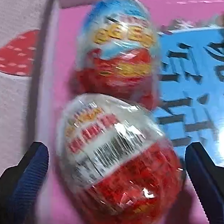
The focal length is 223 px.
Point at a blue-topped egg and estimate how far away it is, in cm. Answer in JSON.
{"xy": [118, 47], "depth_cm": 11.8}
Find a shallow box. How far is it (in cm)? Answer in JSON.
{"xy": [45, 70], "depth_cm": 15.7}
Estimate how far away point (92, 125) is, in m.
0.094
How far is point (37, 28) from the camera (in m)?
0.201
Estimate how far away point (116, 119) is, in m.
0.095
